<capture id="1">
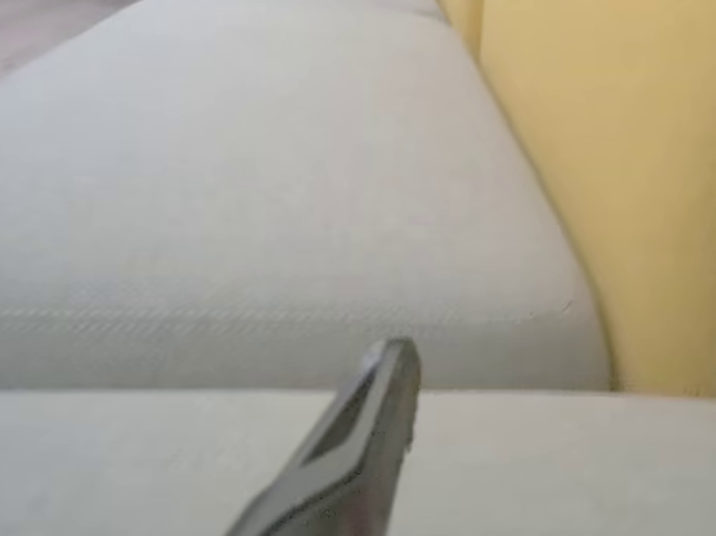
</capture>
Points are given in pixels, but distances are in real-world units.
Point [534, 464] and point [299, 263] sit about 9.7 inches from each other.
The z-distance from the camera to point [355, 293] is 19.6 inches.
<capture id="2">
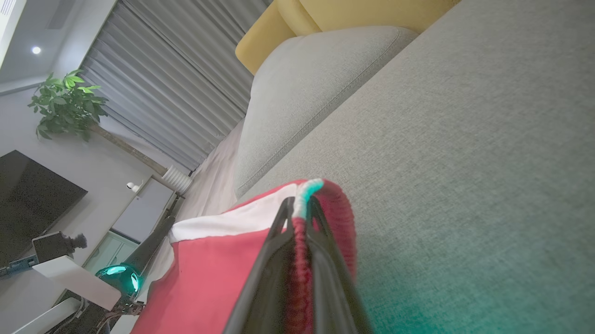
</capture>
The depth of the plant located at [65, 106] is 94.0 inches.
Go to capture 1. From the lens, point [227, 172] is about 24.0 inches away.
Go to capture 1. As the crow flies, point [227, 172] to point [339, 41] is 20.2 inches.
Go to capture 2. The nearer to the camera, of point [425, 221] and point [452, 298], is point [452, 298].
